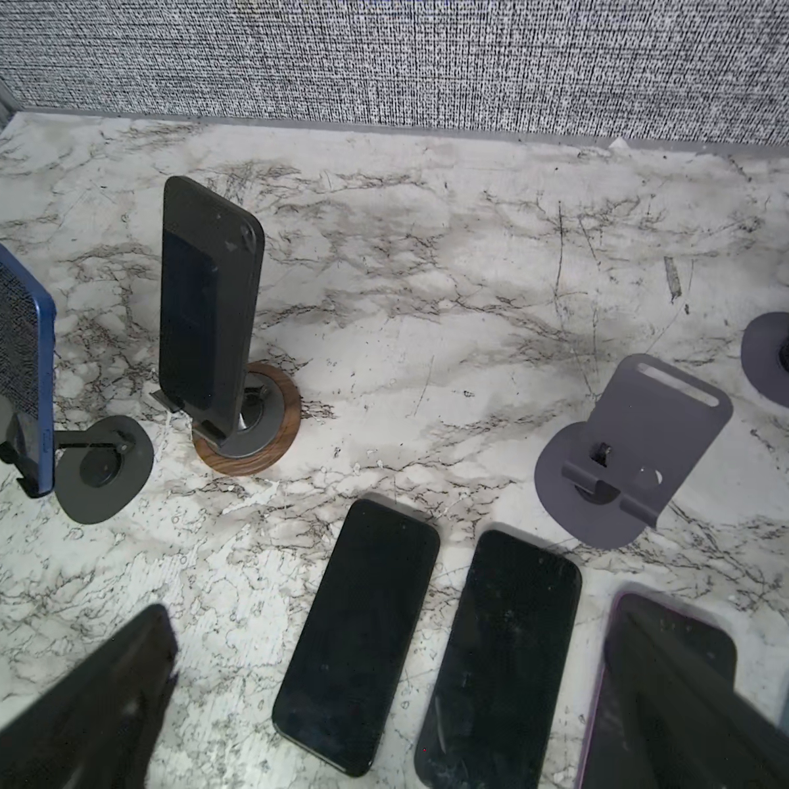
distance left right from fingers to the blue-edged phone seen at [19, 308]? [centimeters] Left 21.5 cm
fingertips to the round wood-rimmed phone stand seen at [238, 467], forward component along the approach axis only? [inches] About 9.0 in
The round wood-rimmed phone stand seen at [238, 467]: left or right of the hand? Left
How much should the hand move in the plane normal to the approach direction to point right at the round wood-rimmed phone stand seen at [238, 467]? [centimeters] Left 13.0 cm, then down 12.8 cm
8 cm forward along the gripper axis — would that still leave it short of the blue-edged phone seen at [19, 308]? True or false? True
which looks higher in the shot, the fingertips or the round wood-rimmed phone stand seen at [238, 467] The round wood-rimmed phone stand seen at [238, 467]
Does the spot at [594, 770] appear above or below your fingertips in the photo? Below
